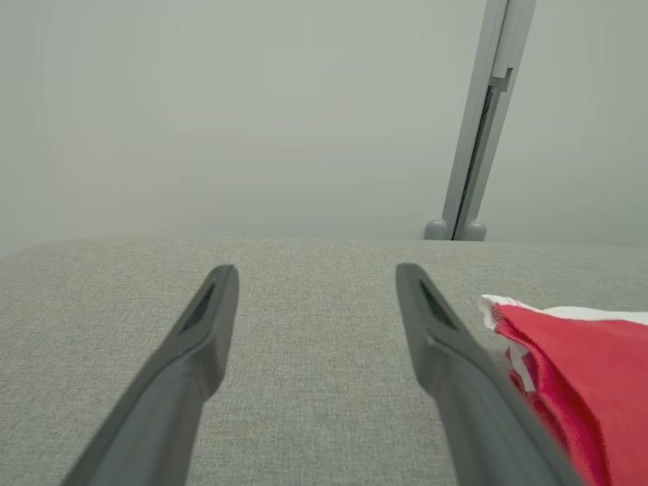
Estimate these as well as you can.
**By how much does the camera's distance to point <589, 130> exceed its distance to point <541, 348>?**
48.1 cm

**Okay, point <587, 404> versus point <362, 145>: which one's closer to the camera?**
point <587, 404>

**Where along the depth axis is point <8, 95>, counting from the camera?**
63.7 cm

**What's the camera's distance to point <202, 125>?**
66.6 cm

